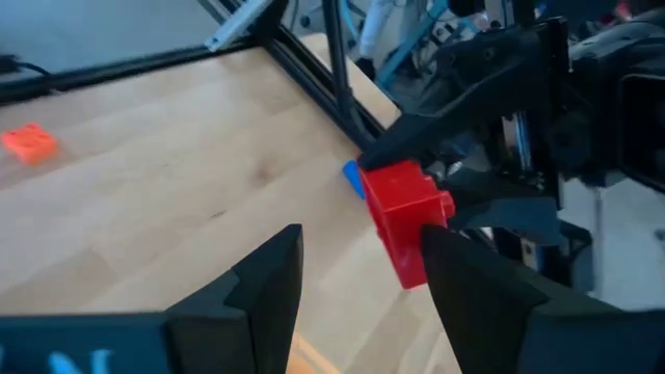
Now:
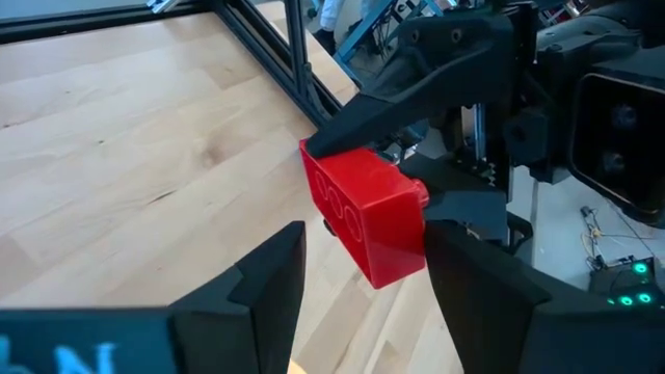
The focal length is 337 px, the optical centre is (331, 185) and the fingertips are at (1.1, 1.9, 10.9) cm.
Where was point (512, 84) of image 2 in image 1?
[549, 93]
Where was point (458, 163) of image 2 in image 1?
[505, 174]
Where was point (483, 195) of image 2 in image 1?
[531, 202]
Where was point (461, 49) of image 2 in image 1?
[495, 66]
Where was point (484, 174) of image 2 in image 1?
[531, 182]
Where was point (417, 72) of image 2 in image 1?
[455, 90]
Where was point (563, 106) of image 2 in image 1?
[604, 108]
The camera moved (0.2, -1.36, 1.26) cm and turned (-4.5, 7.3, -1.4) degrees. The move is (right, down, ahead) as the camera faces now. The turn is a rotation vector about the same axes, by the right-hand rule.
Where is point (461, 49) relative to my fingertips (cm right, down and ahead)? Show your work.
Same point in image 1: (495, 66)
Lens distortion: small
Corrected for the turn = (495, 66) rotated by (4.5, -7.3, 1.4) degrees = (452, 46)
Shift in x = 452 - 461 = -9 px, too small to triangulate
Depth by eye ≈ 13.6 cm
Right of the camera = (x - centre x) * depth / focal length = (461 - 331) * 13.6 / 337 = 5.2 cm
Down from the camera = (y - centre y) * depth / focal length = (49 - 185) * 13.6 / 337 = -5.5 cm
From the fingertips = (right, down, depth) - fingertips = (5.2, -5.5, 13.6) - (1.1, 1.9, 10.9) = (4.1, -7.4, 2.7) cm
Between the fingers? no
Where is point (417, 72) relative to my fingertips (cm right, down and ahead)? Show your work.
Same point in image 1: (455, 90)
Lens distortion: small
Corrected for the turn = (455, 90) rotated by (4.5, -7.3, 1.4) degrees = (413, 68)
Shift in x = 413 - 417 = -4 px, too small to triangulate
Depth by eye ≈ 15.3 cm
Right of the camera = (x - centre x) * depth / focal length = (417 - 331) * 15.3 / 337 = 3.9 cm
Down from the camera = (y - centre y) * depth / focal length = (72 - 185) * 15.3 / 337 = -5.1 cm
From the fingertips = (right, down, depth) - fingertips = (3.9, -5.1, 15.3) - (1.1, 1.9, 10.9) = (2.8, -7.0, 4.4) cm
Between the fingers? no
